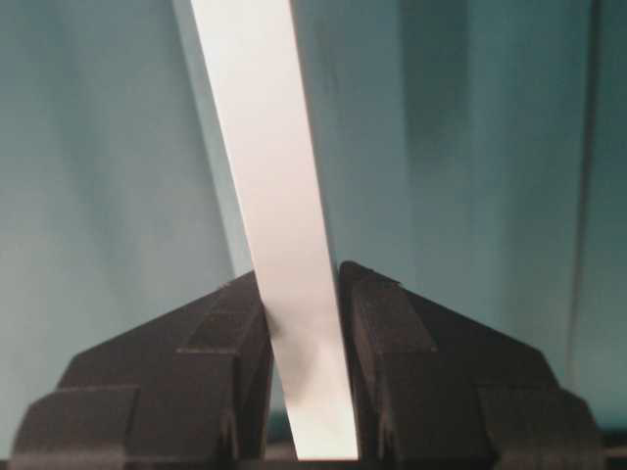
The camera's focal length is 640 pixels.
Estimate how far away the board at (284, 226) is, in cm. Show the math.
Physical size ≈ 1.4 cm
Edge pixels: (246, 234), (324, 219)
Apparent size = √((324 − 246)² + (234 − 219)²) = 79 px
Depth = focal length × physical size / apparent size = 640 × 1.4 / 79 = 11.3 cm
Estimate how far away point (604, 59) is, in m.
0.304
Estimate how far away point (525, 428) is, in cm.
7.7
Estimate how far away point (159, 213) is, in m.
0.337
